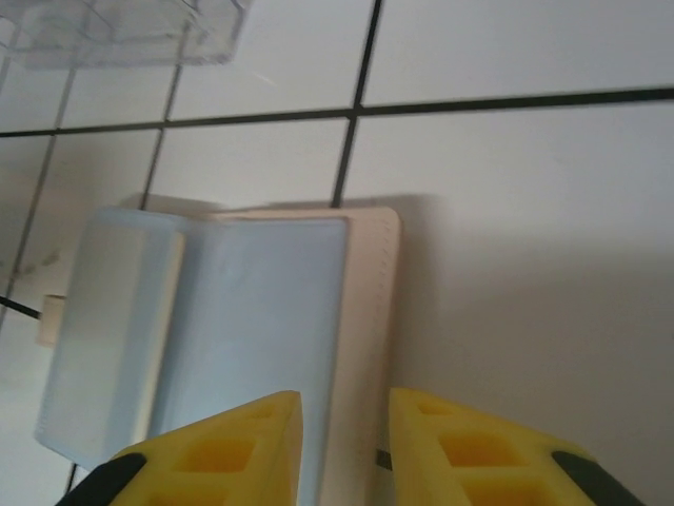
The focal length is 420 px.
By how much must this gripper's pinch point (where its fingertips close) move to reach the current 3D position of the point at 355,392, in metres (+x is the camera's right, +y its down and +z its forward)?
(0.003, 0.002, 0.019)

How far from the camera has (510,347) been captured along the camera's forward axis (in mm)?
100

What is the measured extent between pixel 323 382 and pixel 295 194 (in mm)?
63

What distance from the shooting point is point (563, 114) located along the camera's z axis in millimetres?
104

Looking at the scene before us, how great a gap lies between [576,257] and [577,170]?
2.2 cm

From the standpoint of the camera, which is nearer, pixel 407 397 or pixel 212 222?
pixel 407 397

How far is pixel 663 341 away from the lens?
8.6 cm

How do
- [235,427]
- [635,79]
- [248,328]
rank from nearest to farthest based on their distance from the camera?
[235,427], [635,79], [248,328]

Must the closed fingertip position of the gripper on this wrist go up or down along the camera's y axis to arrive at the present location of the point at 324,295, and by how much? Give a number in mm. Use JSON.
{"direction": "up", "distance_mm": 24}

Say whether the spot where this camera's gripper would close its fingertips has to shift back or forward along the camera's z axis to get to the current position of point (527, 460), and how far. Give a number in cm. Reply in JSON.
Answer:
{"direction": "back", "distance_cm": 3.2}

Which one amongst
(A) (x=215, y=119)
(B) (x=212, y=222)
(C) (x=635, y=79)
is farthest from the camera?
(A) (x=215, y=119)

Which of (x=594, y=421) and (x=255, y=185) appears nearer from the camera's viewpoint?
(x=594, y=421)

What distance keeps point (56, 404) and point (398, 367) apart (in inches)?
5.51

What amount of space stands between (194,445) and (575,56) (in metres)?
0.124

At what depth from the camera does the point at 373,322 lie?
11.3 cm

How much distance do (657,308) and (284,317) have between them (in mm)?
91

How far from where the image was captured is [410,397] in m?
0.084

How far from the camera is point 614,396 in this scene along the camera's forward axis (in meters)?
0.089

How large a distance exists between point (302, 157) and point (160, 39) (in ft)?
0.391

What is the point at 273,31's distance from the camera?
0.537 ft

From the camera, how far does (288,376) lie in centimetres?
12.0

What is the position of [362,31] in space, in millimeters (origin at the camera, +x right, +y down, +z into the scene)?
(9, -77, 141)

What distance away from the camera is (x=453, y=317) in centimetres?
10.8

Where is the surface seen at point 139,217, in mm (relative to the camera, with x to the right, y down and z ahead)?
(-75, -15, 157)

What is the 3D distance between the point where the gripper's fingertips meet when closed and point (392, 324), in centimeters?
3.1

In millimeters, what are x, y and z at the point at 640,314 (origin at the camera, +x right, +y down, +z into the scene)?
(66, 12, 89)
